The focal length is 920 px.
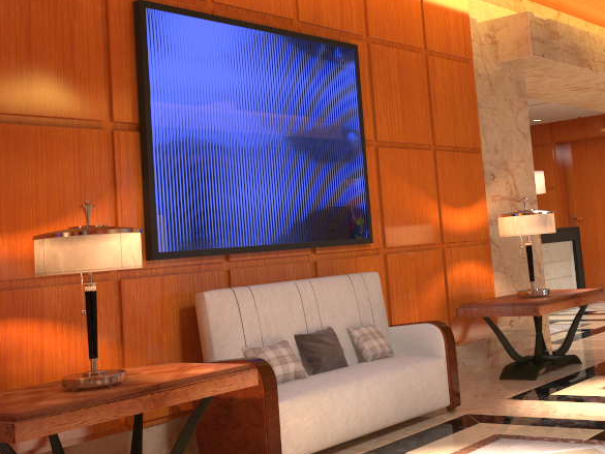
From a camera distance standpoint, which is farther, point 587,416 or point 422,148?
point 422,148

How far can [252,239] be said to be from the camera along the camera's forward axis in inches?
224

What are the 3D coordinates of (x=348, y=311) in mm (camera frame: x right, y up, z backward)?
(293, -537, -5917)

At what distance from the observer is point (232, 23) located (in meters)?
5.66

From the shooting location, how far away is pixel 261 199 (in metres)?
5.76

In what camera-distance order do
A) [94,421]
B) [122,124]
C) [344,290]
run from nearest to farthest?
[94,421] < [122,124] < [344,290]

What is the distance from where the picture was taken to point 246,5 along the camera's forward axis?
5.85 m

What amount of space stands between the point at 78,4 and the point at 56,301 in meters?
1.55

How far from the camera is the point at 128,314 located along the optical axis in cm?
502

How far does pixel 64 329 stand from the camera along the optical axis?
15.5 feet

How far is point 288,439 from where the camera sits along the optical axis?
4804mm

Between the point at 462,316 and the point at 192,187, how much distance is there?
2.75 metres

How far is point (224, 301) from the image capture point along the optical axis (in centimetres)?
519

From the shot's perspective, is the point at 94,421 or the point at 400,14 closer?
the point at 94,421

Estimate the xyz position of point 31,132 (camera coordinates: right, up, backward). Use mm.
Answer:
(-1336, 470, -4636)

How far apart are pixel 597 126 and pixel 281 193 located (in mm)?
11048

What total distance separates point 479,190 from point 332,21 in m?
2.24

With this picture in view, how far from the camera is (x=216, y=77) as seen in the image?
18.2 feet

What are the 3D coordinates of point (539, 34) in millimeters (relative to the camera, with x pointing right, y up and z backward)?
(2225, 1803, -8367)

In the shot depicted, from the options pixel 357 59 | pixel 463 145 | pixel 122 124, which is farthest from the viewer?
pixel 463 145

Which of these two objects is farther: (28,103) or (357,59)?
(357,59)

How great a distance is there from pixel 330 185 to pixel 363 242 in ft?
1.67

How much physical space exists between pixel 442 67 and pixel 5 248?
4273 mm
